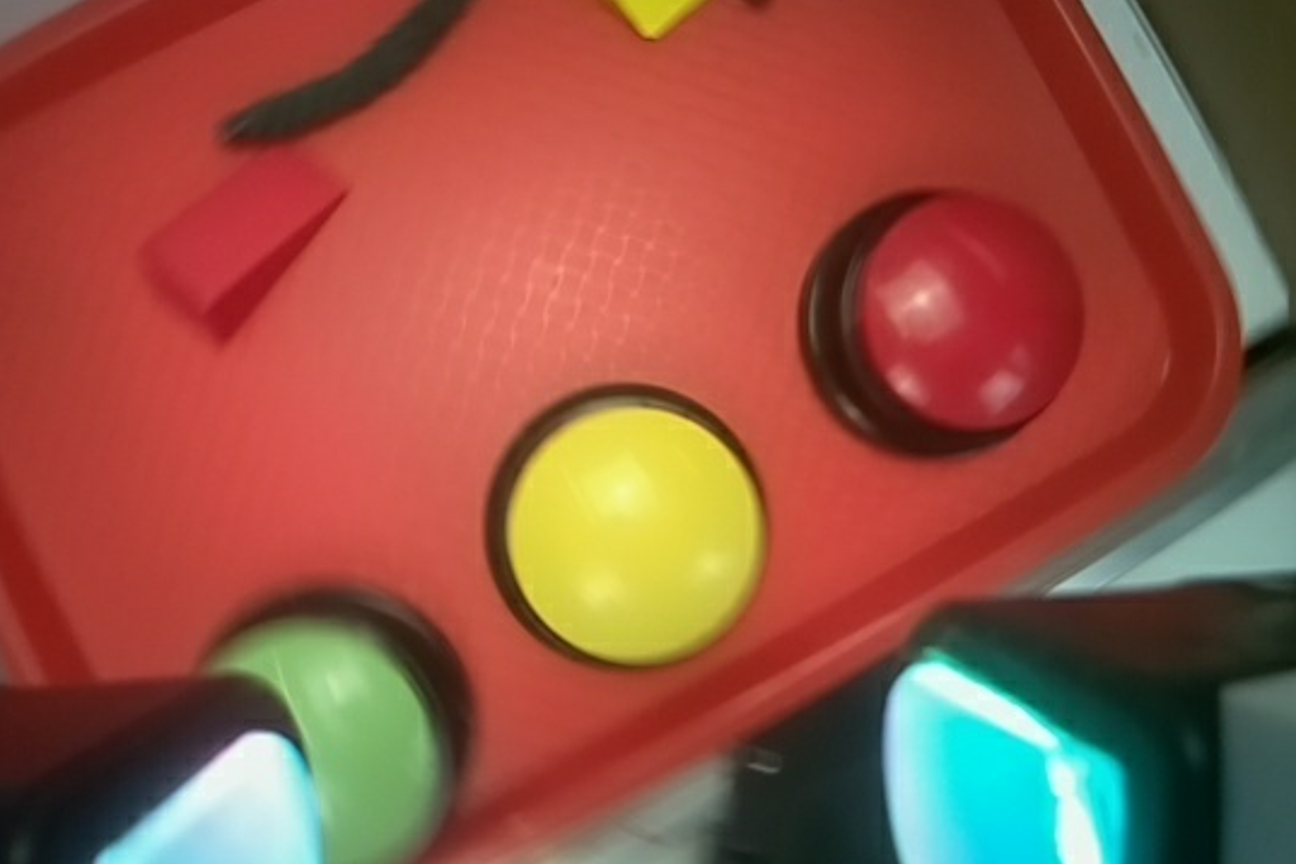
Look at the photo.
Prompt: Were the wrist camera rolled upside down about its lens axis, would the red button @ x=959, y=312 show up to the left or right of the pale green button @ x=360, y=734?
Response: Left.

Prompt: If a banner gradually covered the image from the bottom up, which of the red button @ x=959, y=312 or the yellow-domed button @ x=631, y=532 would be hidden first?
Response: The yellow-domed button.

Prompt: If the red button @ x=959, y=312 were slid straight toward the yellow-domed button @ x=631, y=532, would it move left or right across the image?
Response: Left.

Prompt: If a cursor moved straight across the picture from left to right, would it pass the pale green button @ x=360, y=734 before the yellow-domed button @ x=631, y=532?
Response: Yes.

